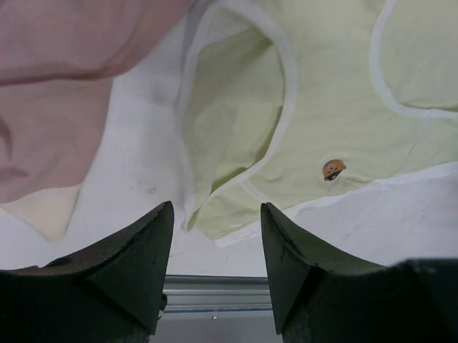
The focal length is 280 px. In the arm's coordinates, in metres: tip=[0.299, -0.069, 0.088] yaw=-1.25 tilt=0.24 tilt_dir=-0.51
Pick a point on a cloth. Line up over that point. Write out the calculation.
Cloth: at (64, 49)
Spot straight below the gripper: (203, 128)
Offset right in the image ≈ -0.071 m
Offset up in the image ≈ 0.065 m
Image right, in the arm's axes = (cos(yaw), sin(yaw)) = (cos(-1.25), sin(-1.25)) = (0.315, -0.949)
Image up, in the arm's axes = (-sin(yaw), cos(yaw)) = (0.949, 0.315)
Move = offset right · image right + offset up · image up = -0.071 · (0.315, -0.949) + 0.065 · (0.949, 0.315) = (0.039, 0.088) m
New position = tip + move = (0.299, -0.069) + (0.039, 0.088) = (0.338, 0.019) m
Length of the move = √(0.039² + 0.088²) = 0.096 m
Already lined up (within 0.02 m)? 0.096 ≥ 0.02, so no
